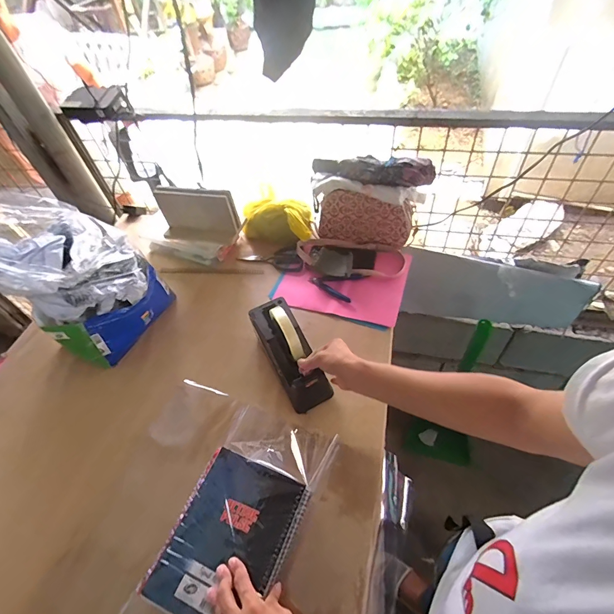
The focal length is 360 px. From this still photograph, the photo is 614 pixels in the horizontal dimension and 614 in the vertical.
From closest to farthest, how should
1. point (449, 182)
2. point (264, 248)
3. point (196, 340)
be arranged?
point (196, 340) < point (449, 182) < point (264, 248)

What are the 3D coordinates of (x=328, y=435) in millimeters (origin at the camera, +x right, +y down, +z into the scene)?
(37, 223, 616)

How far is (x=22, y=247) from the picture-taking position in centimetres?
54.9

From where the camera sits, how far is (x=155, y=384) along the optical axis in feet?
2.439

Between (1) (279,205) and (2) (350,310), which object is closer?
(2) (350,310)

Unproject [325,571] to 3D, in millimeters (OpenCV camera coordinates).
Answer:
(28, 408, 550)

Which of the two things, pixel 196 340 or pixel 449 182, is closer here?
pixel 196 340

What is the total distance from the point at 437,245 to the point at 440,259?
46 millimetres

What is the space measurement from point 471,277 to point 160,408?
89.5 centimetres

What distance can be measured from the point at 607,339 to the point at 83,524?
146.8 centimetres

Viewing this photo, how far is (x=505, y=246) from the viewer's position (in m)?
0.987

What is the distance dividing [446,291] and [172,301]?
0.810 meters

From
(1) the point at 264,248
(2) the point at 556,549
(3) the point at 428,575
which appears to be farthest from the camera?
(3) the point at 428,575

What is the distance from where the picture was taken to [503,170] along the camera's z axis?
0.856 m

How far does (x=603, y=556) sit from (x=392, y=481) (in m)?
0.438

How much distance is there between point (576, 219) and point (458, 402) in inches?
29.49

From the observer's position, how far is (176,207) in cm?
88.5

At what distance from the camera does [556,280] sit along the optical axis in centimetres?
97.1

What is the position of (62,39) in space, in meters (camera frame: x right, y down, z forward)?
(-1.247, -1.367, 1.817)

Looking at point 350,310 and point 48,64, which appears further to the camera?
point 48,64

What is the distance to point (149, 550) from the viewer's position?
0.562m

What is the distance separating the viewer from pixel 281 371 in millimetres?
641

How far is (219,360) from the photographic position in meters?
0.736
